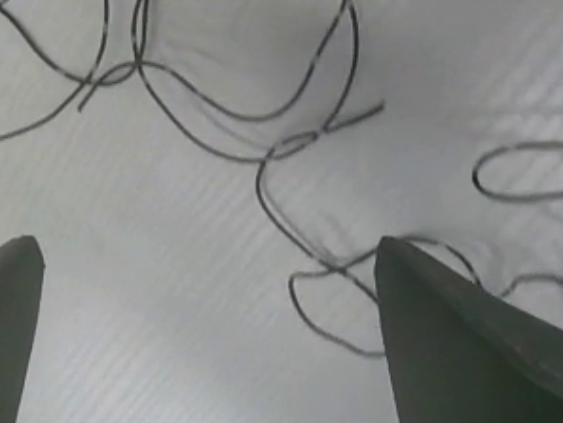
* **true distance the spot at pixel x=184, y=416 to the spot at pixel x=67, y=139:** 4 inches
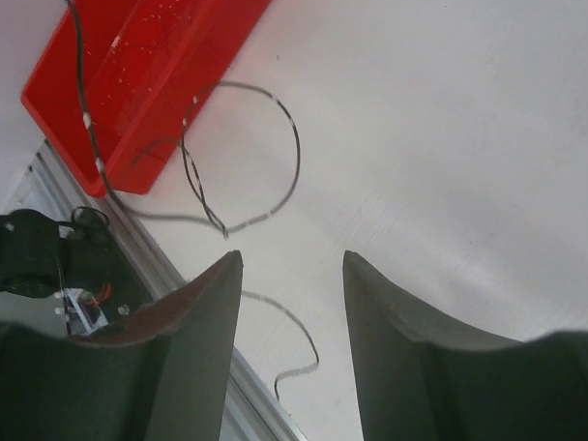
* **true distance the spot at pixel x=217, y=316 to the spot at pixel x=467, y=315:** 10 inches
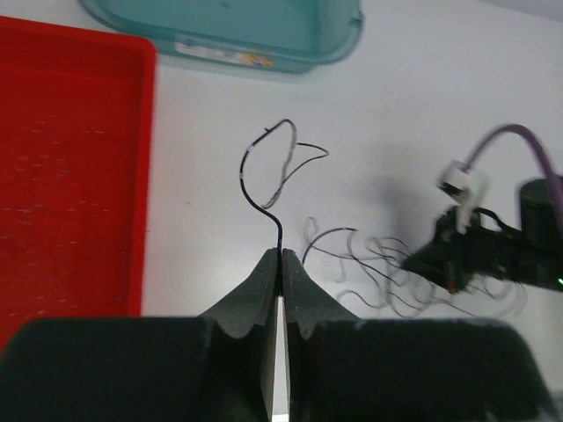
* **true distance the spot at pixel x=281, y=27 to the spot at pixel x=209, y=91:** 6 inches
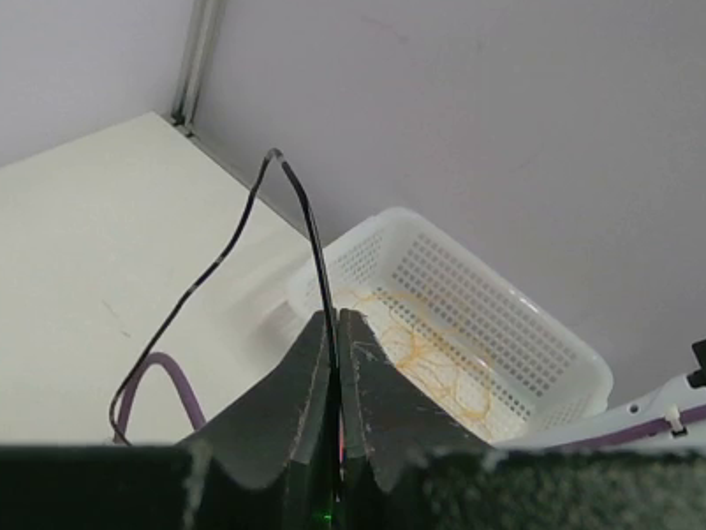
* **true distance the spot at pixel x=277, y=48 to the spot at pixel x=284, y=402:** 35 inches
